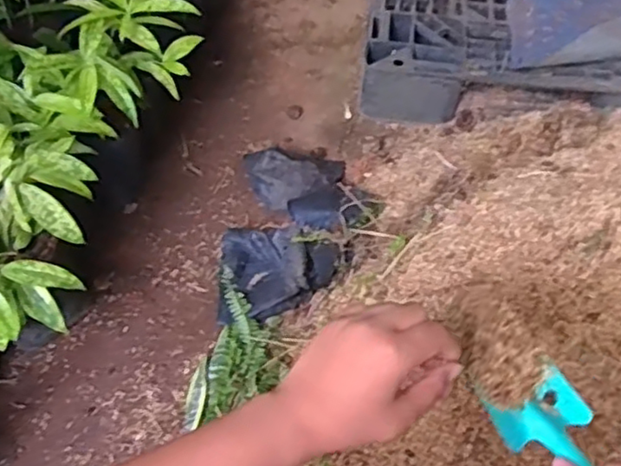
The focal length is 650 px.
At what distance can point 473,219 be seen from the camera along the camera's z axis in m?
0.97

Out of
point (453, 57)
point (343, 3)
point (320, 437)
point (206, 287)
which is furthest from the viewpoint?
point (343, 3)

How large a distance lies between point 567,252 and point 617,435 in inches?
9.18

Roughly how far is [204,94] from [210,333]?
53.6 centimetres

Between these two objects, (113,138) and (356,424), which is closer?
(356,424)

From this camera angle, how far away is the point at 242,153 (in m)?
1.23

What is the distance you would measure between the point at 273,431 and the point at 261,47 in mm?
1127

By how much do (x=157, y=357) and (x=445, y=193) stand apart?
1.663 feet

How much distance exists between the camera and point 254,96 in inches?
51.86

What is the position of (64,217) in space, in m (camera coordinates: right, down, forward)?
(-0.322, -0.019, 0.837)

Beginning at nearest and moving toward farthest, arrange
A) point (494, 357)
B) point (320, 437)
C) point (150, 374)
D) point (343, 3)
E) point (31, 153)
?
point (320, 437) < point (494, 357) < point (31, 153) < point (150, 374) < point (343, 3)

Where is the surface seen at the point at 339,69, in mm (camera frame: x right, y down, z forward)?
(60, -341, 1380)

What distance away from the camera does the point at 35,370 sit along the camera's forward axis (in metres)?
0.93

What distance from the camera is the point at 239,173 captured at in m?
1.20

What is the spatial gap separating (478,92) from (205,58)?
1.840 ft

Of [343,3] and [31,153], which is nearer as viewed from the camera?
[31,153]

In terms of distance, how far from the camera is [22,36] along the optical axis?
1.17 meters

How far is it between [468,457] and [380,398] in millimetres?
437

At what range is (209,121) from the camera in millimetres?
1258

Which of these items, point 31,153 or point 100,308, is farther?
point 100,308

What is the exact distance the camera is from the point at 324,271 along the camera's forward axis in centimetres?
100.1

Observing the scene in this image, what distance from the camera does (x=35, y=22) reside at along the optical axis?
1.17 metres

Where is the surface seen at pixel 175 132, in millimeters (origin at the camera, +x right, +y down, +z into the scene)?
(-257, -190, 1228)
